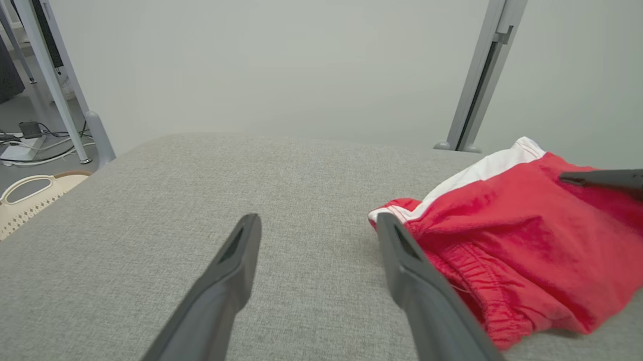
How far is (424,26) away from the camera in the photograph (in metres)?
0.611

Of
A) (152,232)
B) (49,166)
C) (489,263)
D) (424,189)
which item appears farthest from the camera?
(49,166)

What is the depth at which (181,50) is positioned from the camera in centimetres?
70.3

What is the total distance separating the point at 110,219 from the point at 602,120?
0.942m

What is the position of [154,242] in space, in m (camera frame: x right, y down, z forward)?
(-0.138, 0.051, 0.238)

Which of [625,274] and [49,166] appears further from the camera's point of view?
[49,166]

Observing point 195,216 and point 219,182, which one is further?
point 219,182

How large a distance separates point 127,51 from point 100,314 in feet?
2.450

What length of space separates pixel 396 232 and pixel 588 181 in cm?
27.7

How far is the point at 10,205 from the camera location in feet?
2.183

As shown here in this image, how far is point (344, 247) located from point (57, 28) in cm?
91.5

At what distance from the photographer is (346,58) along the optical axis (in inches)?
26.23

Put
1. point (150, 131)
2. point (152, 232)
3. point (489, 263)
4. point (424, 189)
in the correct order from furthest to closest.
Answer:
1. point (150, 131)
2. point (424, 189)
3. point (152, 232)
4. point (489, 263)

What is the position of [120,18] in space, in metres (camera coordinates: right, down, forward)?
(-0.463, -0.374, 0.681)

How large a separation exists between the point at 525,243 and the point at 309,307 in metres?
0.147

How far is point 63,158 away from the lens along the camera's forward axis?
45.43 inches

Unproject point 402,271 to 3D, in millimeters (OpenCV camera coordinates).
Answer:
(22, 25, 77)

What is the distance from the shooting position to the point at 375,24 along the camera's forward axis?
0.622 metres

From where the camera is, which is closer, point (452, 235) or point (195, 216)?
point (452, 235)

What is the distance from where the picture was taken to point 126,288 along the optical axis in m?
0.200

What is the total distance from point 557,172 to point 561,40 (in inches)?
17.85

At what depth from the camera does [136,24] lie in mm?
683

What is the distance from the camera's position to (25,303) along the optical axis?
19.4 cm
